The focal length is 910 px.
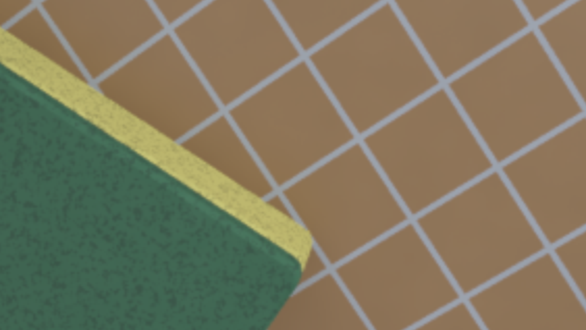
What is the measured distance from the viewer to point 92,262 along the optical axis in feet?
0.532

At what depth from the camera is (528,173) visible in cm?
18.0

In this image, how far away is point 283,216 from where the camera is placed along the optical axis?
0.598ft

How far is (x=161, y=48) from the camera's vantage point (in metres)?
0.183

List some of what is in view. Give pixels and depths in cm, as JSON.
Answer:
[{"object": "sponge", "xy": [1, 237], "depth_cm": 16.3}]

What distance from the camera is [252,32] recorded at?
181 mm

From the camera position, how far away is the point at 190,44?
0.599ft
